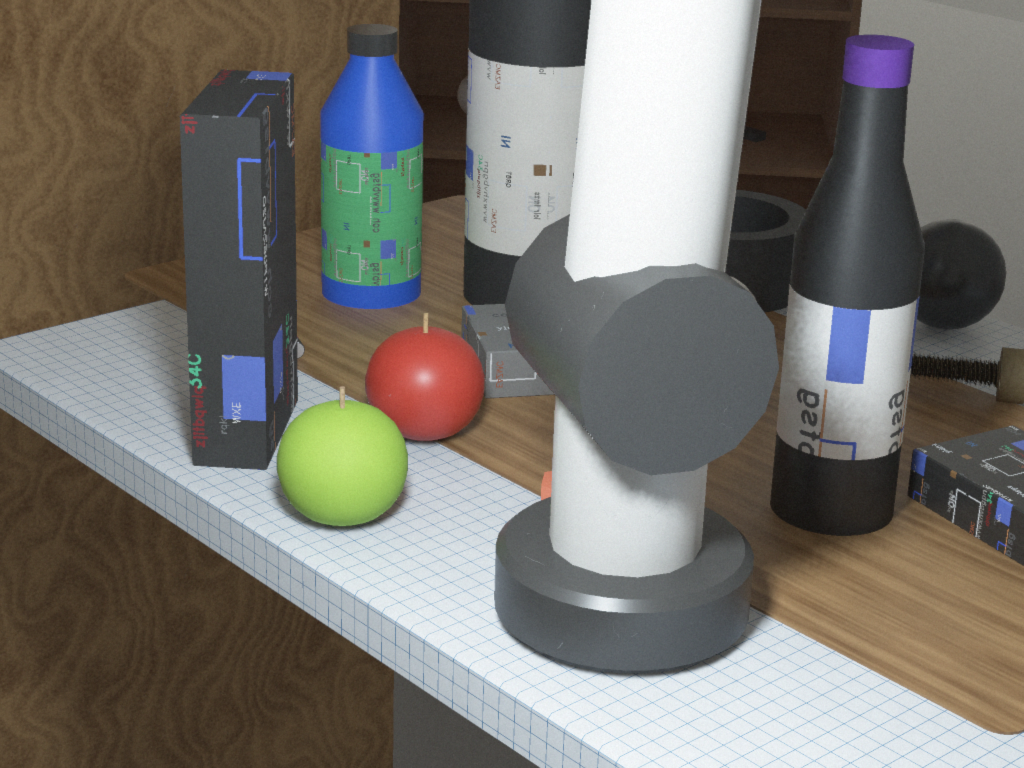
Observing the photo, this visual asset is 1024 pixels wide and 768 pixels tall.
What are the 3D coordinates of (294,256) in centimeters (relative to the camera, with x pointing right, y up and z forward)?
(-11.4, 6.7, 102.8)

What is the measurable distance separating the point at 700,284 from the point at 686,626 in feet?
0.481

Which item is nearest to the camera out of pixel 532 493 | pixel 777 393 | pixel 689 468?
pixel 689 468

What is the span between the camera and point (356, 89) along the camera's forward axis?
1.154 m

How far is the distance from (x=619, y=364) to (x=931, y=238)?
0.465 m

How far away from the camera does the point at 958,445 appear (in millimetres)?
971

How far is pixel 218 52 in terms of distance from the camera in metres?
1.508

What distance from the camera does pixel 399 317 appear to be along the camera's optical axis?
1.183 meters

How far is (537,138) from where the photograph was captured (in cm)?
114.3

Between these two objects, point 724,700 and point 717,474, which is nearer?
point 724,700

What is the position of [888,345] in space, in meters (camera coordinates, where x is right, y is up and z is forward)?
(0.173, 0.018, 0.900)

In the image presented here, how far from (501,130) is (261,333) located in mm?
256

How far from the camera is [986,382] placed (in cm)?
108.7

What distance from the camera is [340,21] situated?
1.576 metres

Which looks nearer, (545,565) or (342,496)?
(545,565)

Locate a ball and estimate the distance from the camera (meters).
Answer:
[959, 274], 1.156 meters

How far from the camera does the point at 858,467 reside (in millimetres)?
922

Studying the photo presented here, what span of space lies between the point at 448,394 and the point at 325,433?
0.341 feet
